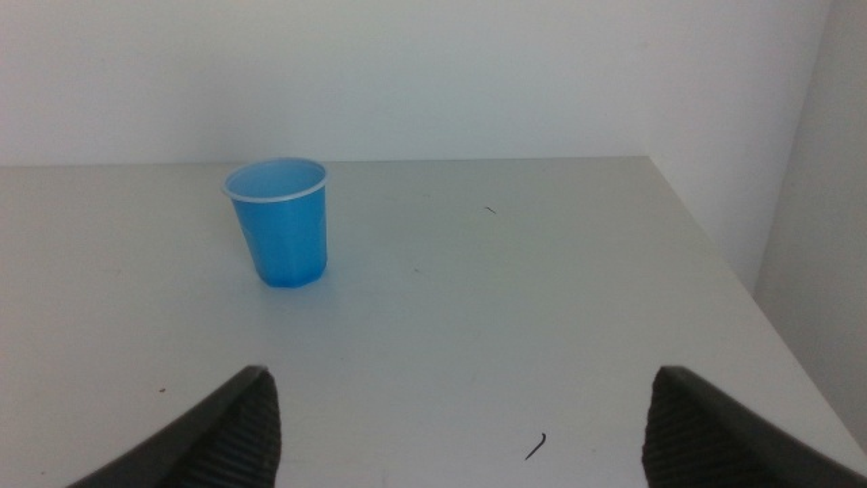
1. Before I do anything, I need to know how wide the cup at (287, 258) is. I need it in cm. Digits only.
5.8
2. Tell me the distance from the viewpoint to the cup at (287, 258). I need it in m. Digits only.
0.429
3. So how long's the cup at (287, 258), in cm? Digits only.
9.2
